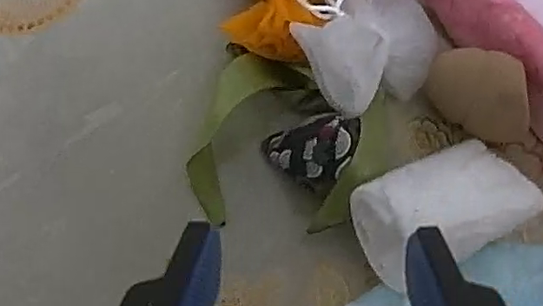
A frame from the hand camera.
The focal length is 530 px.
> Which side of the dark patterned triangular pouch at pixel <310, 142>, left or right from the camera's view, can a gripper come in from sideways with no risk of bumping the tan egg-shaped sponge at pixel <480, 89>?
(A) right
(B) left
B
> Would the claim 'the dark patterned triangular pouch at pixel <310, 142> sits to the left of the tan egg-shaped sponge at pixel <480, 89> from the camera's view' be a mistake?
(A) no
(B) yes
A
